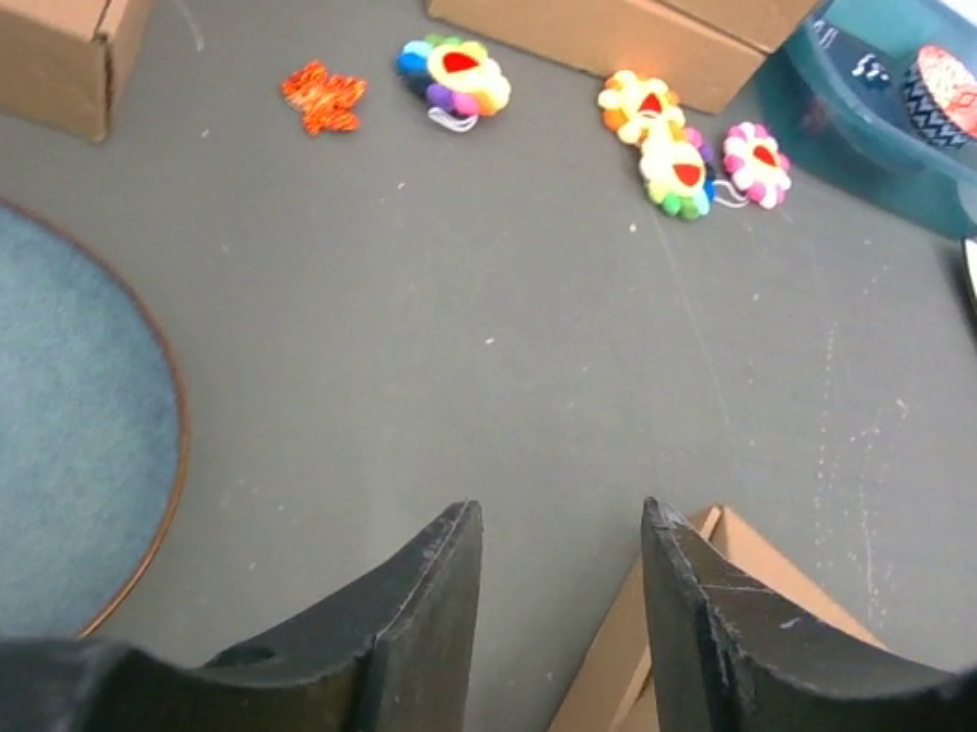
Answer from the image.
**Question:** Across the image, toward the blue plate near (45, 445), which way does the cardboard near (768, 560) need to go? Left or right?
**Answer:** left

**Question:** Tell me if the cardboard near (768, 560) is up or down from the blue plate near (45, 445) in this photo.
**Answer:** down

